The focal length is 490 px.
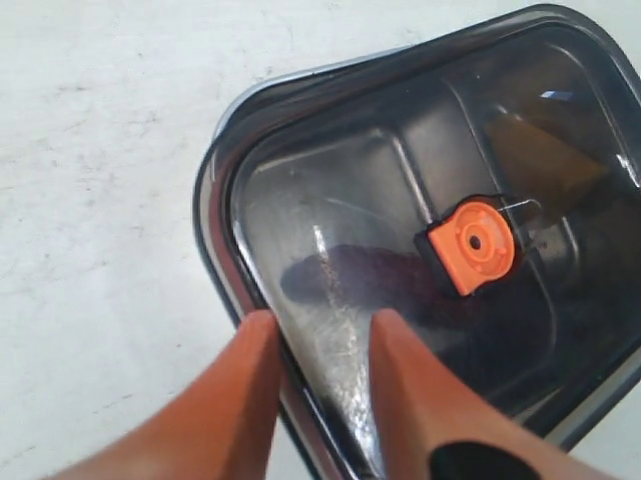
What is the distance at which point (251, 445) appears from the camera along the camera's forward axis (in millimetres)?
82

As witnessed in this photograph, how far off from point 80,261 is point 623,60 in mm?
276

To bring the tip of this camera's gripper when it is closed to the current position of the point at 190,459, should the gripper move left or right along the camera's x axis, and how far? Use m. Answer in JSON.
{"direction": "left", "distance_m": 0.018}

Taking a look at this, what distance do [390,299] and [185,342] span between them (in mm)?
96

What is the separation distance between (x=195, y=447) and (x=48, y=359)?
0.511ft

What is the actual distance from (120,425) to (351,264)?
0.387 ft

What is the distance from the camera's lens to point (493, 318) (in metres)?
0.24

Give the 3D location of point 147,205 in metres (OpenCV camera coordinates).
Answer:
(-0.075, -0.005, 0.216)

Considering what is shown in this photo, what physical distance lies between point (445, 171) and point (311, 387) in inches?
5.41

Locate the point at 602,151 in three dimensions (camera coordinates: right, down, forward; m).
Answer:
(0.152, -0.036, 0.268)

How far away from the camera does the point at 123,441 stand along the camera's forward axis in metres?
0.07

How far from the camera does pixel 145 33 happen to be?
0.766 feet

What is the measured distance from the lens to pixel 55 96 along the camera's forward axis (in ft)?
0.70

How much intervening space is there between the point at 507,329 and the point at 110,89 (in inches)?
8.40

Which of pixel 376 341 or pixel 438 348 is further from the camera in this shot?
pixel 438 348

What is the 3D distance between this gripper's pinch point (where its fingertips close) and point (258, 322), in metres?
0.02

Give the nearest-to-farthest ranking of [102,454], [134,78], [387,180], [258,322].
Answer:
[102,454], [258,322], [134,78], [387,180]

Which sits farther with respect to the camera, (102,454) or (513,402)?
(513,402)

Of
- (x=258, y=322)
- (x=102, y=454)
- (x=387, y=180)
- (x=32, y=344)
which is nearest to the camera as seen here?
(x=102, y=454)

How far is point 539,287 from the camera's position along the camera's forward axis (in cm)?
22.9

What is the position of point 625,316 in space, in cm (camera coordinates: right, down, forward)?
(14.0, 4.5, 22.7)

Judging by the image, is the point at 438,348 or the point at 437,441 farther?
the point at 438,348

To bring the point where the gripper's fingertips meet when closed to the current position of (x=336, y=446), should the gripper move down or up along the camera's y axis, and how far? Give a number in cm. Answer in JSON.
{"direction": "down", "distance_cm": 3.9}

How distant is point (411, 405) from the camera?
0.256 ft

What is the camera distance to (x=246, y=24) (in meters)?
0.25

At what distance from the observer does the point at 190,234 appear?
219 mm

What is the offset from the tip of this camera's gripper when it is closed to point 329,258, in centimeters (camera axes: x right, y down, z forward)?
(0.3, -1.2, 11.6)
